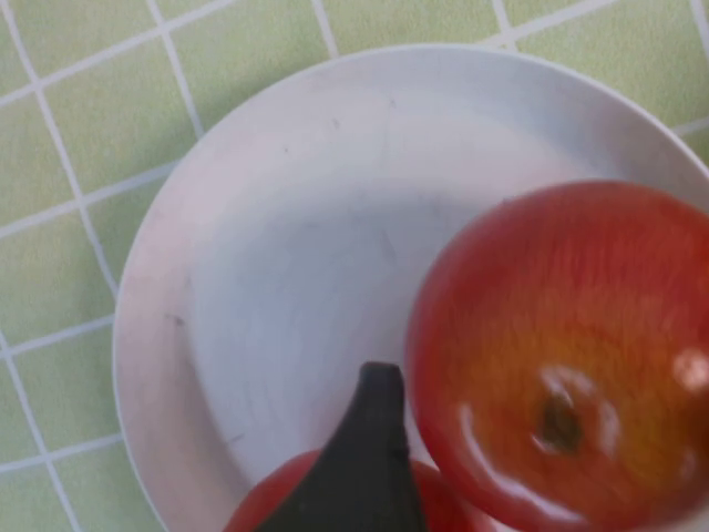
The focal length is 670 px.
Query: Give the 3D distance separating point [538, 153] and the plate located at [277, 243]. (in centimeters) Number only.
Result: 8.2
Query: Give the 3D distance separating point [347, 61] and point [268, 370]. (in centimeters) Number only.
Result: 9.9
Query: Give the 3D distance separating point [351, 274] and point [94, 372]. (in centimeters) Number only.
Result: 10.0
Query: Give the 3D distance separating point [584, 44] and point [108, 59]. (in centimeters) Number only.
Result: 14.5
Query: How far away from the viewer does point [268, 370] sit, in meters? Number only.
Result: 0.217
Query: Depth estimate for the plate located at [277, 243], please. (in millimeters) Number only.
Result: 209
